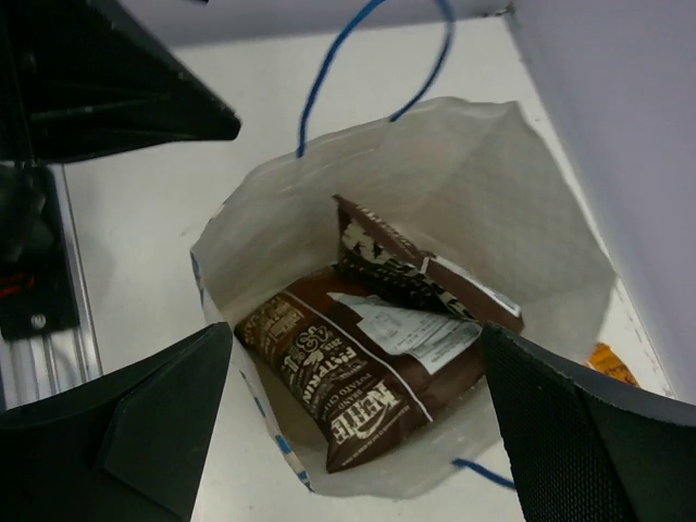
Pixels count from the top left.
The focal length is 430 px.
Is pixel (x=407, y=196) nearer to the camera than pixel (x=300, y=378), or the other way round?
a. pixel (x=407, y=196)
b. pixel (x=300, y=378)
-> b
What is the distance between the camera and pixel (x=202, y=212)?
a. 1258 millimeters
b. 816 millimeters
c. 530 millimeters
d. 1938 millimeters
-> c
Along the viewing direction, how far away is pixel (x=174, y=39)?
a. 594 millimeters
b. 229 millimeters
c. 368 millimeters
d. 142 millimeters
-> a
